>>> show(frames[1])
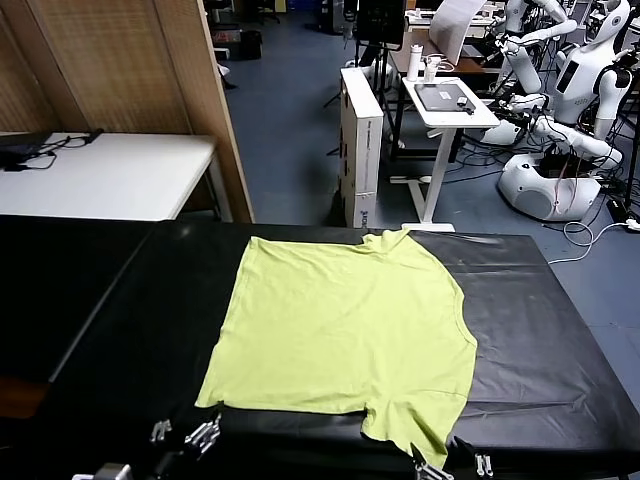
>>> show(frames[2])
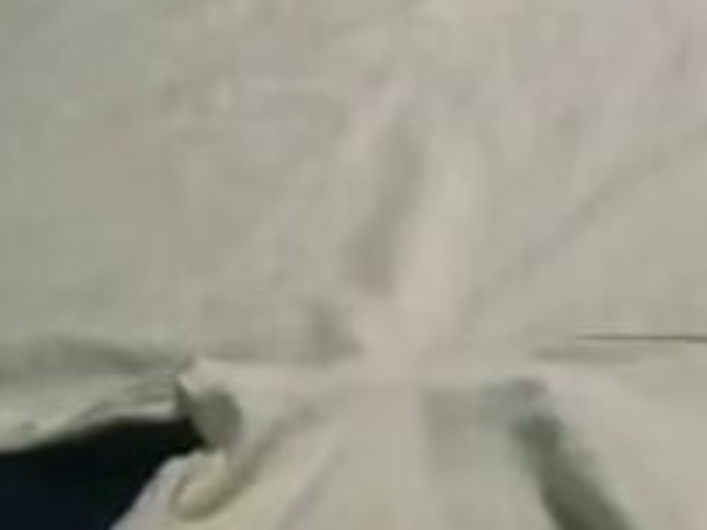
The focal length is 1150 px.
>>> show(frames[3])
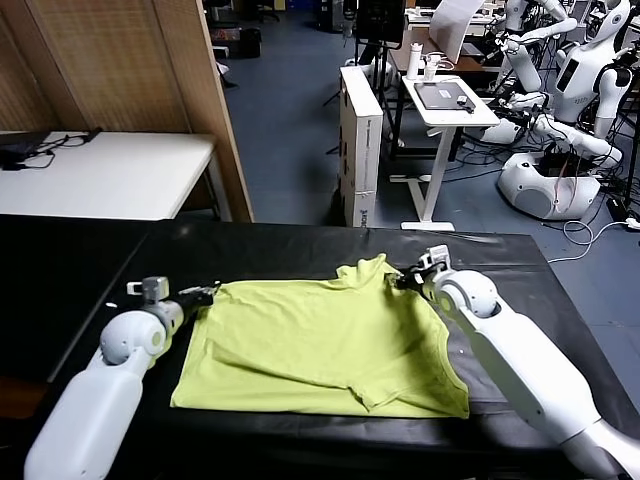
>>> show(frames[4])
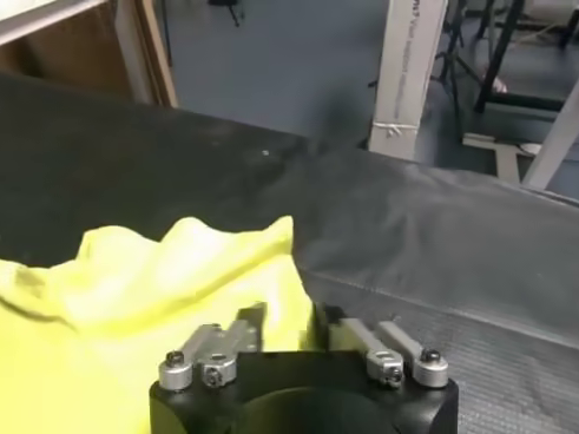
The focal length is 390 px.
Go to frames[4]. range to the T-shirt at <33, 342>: 0.21 m.
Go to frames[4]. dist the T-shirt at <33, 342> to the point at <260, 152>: 0.22 m.
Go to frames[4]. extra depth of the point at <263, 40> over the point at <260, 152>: 2.33 m.
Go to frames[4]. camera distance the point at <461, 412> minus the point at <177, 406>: 0.06 m.
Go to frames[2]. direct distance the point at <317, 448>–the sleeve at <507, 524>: 0.06 m.
